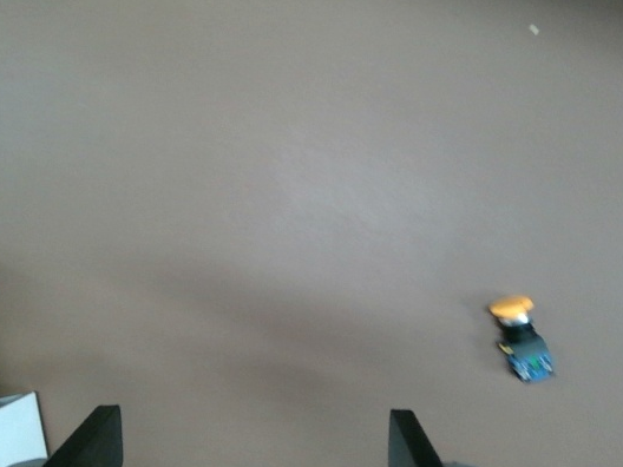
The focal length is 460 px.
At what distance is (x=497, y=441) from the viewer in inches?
18.82

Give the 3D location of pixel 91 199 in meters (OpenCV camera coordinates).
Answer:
(-0.247, -0.038, 0.502)

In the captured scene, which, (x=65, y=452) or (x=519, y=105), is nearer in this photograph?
(x=65, y=452)

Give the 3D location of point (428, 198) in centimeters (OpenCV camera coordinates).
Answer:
(12.2, -3.6, 48.5)

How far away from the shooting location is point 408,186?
0.486 meters

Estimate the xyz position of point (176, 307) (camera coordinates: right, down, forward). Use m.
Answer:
(-0.150, 0.082, 0.496)

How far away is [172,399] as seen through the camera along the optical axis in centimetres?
49.5

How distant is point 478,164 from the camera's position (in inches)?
19.01

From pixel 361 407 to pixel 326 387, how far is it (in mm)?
43

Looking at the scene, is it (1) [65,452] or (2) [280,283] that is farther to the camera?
(2) [280,283]

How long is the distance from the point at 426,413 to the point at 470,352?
0.080 m

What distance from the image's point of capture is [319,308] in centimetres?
48.9

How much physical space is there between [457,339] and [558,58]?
1.000 feet

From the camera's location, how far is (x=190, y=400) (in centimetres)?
49.4

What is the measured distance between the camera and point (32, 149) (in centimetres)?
50.6

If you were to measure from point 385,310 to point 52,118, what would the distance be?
0.428 metres

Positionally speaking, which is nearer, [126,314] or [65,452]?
[65,452]

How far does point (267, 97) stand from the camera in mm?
494

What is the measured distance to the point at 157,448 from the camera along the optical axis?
0.495 metres

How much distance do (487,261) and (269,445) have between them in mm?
307

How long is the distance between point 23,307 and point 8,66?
0.276 m
